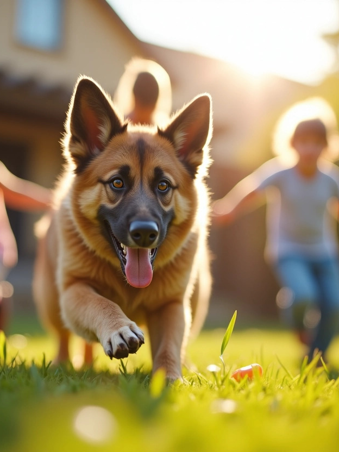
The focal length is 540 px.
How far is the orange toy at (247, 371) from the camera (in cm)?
267.8
